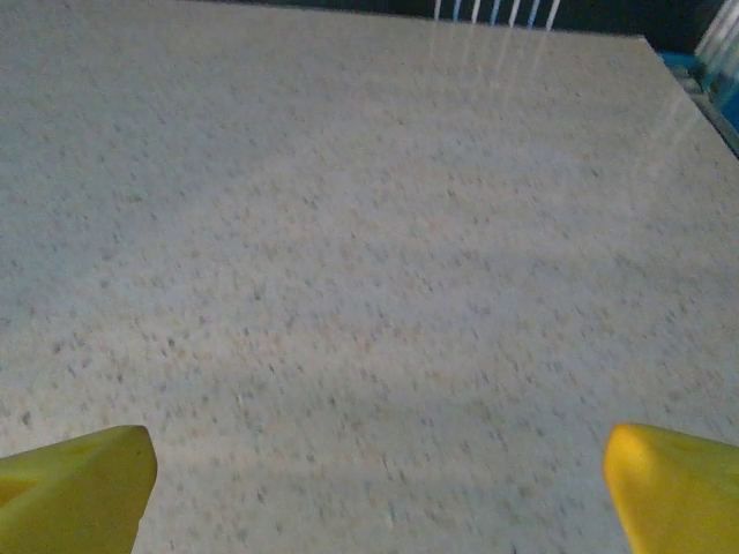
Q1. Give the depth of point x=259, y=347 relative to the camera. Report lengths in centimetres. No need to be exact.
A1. 20

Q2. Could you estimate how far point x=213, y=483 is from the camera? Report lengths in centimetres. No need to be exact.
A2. 17

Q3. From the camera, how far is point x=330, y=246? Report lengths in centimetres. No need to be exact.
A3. 24

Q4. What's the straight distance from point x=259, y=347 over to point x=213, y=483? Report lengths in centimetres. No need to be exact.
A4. 6

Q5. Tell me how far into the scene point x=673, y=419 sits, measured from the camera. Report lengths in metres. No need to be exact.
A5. 0.19

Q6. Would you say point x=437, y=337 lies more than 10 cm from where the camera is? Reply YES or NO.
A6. YES

